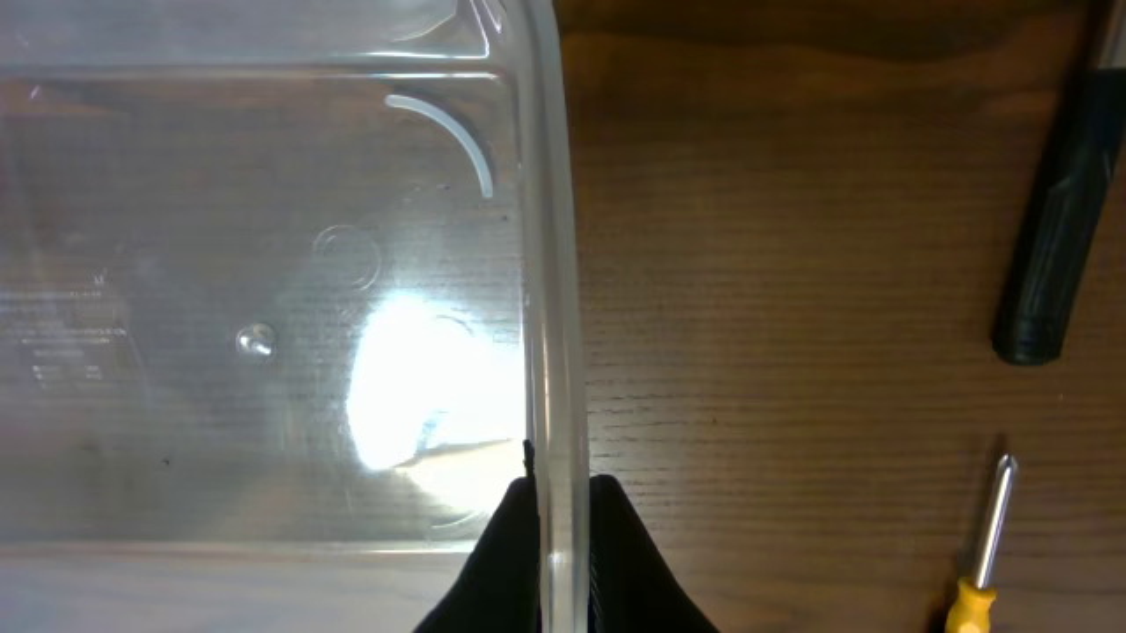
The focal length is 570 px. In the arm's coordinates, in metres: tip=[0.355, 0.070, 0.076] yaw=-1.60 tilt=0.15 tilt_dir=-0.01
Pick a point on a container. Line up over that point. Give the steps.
Container: pixel (291, 359)
Where the gripper would land: (559, 349)
Gap right in the picture ~ -0.086 m
Gap up in the picture ~ -0.005 m
Picture right, in the arm's axes = (cos(yaw), sin(yaw)) = (cos(-1.60), sin(-1.60)) = (-0.029, -1.000)
Picture up, in the arm's axes = (-sin(yaw), cos(yaw)) = (1.000, -0.029)
Move = gap right * picture right + gap up * picture up = -0.086 * (-0.029, -1.000) + (-0.005) * (1.000, -0.029) = (-0.003, 0.086) m
Goal = tip + move = (0.355, 0.070) + (-0.003, 0.086) = (0.352, 0.156) m
Length of the move = sqrt((-0.003)**2 + 0.086**2) = 0.086 m
Lined up already (within 0.02 m)? 0.086 >= 0.02, so no
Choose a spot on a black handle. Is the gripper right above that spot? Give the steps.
Black handle: pixel (1068, 194)
Where the gripper would land: (559, 349)
Gap right in the picture ~ 0.140 m
Gap up in the picture ~ 0.050 m
Picture right, in the arm's axes = (cos(yaw), sin(yaw)) = (cos(-1.60), sin(-1.60)) = (-0.029, -1.000)
Picture up, in the arm's axes = (-sin(yaw), cos(yaw)) = (1.000, -0.029)
Move = gap right * picture right + gap up * picture up = 0.140 * (-0.029, -1.000) + 0.050 * (1.000, -0.029) = (0.046, -0.141) m
Goal = tip + move = (0.355, 0.070) + (0.046, -0.141) = (0.401, -0.071) m
Length of the move = sqrt(0.046**2 + (-0.141)**2) = 0.148 m
Lined up (within 0.02 m)? 0.148 >= 0.02, so no
